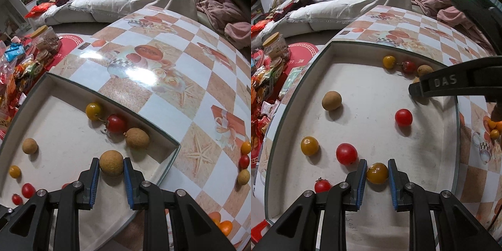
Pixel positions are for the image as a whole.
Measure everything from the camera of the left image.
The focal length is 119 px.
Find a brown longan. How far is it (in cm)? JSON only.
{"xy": [111, 163], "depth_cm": 10.8}
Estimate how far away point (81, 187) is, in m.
0.07
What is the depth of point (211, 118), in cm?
12.3
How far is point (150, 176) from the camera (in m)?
0.12
